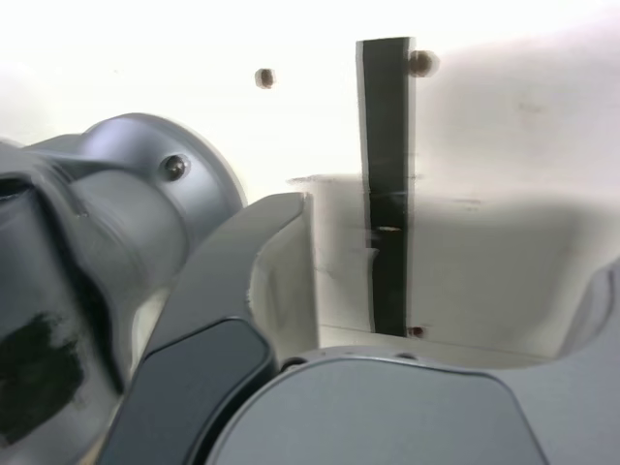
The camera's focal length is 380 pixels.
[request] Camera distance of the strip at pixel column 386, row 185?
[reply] 6.7 in
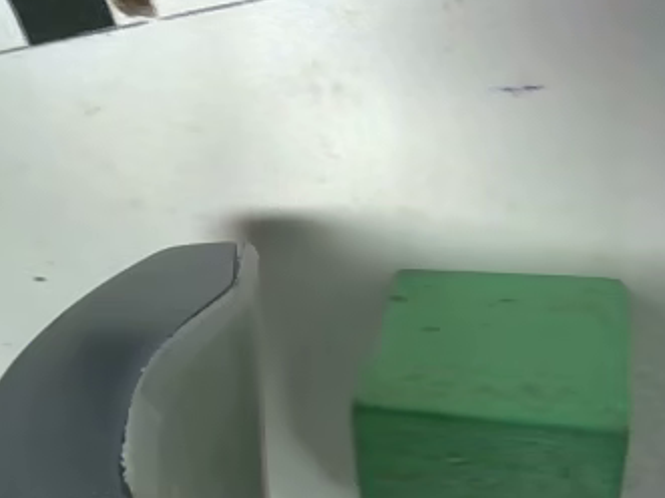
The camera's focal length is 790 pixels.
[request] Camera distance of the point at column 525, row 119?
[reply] 5.2 in
